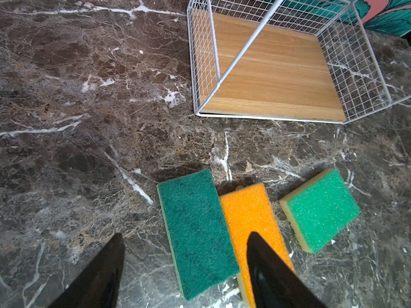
Query: Right or left: which way to slide the gripper toward the lowest board near (275,69)?
Result: Right
Query: camera to the dark green sponge near (197,231) distance pls
(Unit: mm)
Result: 216 mm
Query: does the gripper need to shift left to line up with the dark green sponge near (197,231)
(Y/N)
Result: N
Query: Give the up/down error between the gripper's forward axis and the lowest board near (275,69), measured in the wrist camera view. (Unit: mm)
Result: Up by 34 mm
Query: would 170 mm of forward travel leave the gripper short of the lowest board near (275,69)
(Y/N)
Result: Y
